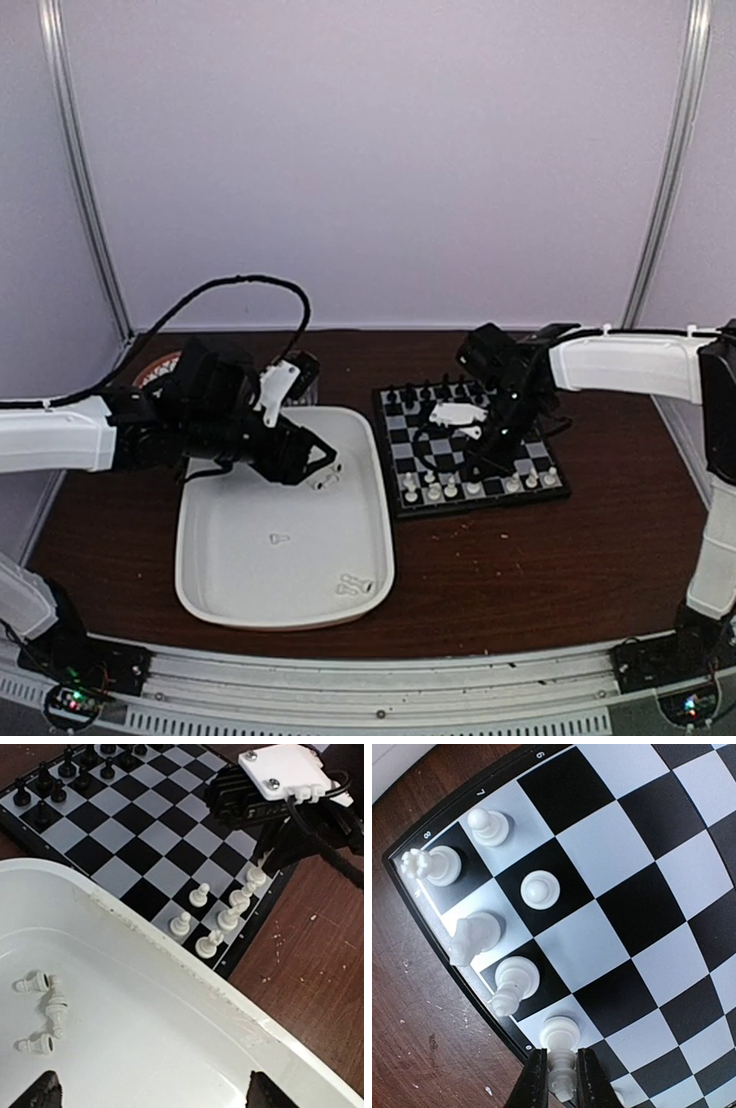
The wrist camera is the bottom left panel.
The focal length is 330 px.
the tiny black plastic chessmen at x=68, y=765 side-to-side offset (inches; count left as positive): 3.6
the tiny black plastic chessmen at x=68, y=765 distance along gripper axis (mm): 290
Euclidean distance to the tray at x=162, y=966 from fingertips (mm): 110
